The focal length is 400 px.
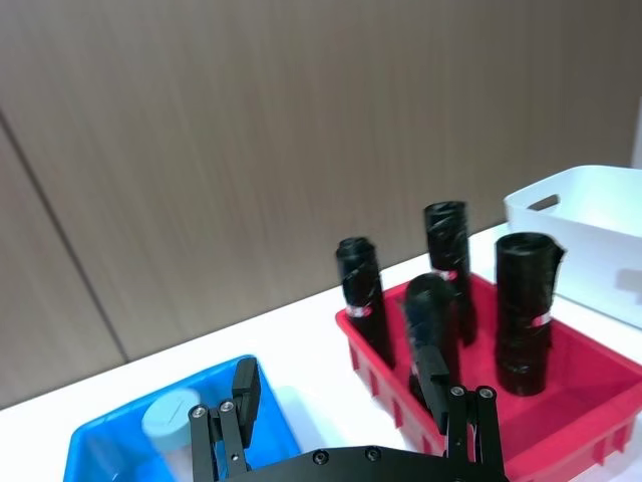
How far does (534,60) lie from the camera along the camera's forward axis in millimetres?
636

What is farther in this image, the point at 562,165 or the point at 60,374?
the point at 562,165

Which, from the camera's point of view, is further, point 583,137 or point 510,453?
point 583,137

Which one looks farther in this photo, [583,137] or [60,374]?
[583,137]

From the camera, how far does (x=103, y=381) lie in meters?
0.53

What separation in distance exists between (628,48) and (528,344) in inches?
25.96

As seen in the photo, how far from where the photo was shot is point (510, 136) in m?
0.67

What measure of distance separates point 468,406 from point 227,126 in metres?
0.44

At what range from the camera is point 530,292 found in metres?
0.33

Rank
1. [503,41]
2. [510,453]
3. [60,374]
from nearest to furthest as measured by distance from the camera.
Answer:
[510,453] < [60,374] < [503,41]

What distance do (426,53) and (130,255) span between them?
0.49m

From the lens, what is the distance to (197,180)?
1.673 feet

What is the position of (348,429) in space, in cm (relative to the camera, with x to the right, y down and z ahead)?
(2.5, 19.3, 39.2)

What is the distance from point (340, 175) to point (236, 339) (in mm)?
279

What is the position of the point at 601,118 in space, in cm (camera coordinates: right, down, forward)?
(52.1, -21.8, 73.3)

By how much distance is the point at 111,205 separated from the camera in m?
0.48

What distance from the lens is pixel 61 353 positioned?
1.674 feet

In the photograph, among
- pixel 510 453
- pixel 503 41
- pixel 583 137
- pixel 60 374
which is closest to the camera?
pixel 510 453

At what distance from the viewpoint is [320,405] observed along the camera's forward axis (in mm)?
426

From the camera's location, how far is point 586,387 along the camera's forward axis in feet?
1.17

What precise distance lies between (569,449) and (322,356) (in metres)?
0.29

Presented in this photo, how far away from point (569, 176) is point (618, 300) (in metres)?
0.24

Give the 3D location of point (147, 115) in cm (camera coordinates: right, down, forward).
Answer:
(-20.9, -14.2, 46.9)
